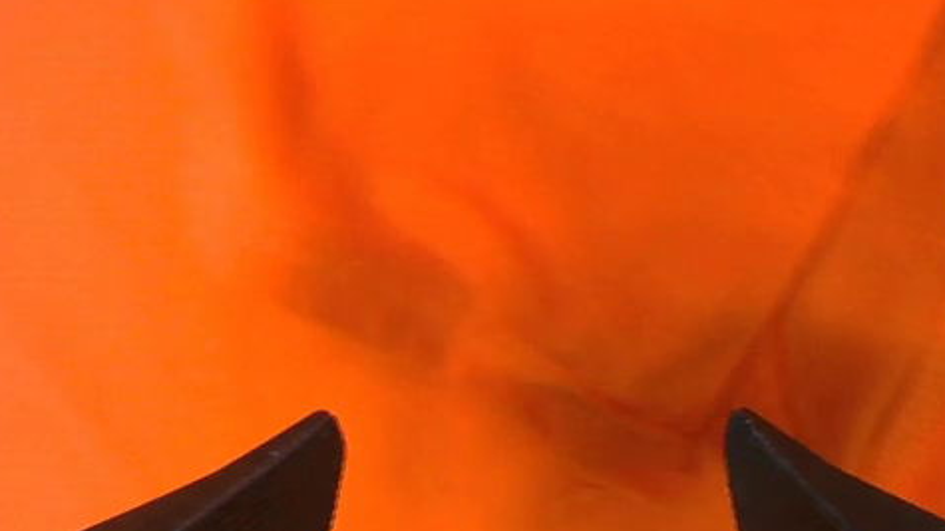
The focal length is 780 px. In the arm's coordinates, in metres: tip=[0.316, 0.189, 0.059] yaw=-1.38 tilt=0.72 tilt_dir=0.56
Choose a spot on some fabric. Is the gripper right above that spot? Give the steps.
Fabric: at (522, 158)
Where the gripper would land: (588, 371)
Gap right in the picture: about -0.016 m
Gap up in the picture: about 0.051 m
Picture right, in the arm's axes = (cos(yaw), sin(yaw)) = (cos(-1.38), sin(-1.38)) = (0.190, -0.982)
Picture up, in the arm's axes = (-sin(yaw), cos(yaw)) = (0.982, 0.190)
Move = gap right * picture right + gap up * picture up = -0.016 * (0.190, -0.982) + 0.051 * (0.982, 0.190) = (0.047, 0.025) m
Goal = tip + move = (0.316, 0.189) + (0.047, 0.025) = (0.363, 0.214) m
Distance to move = sqrt(0.047^2 + 0.025^2) = 0.053 m
Lined up (within 0.02 m)? 0.053 >= 0.02, so no
